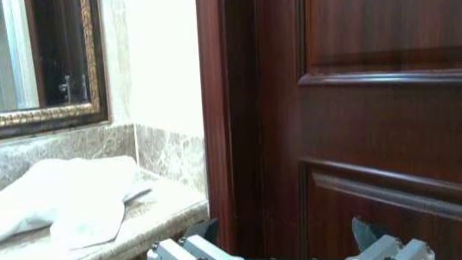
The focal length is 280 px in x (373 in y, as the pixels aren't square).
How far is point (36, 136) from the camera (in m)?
0.738
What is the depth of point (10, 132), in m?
0.694
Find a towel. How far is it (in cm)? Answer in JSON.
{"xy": [65, 198], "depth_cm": 58.9}
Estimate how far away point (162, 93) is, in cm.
82.4
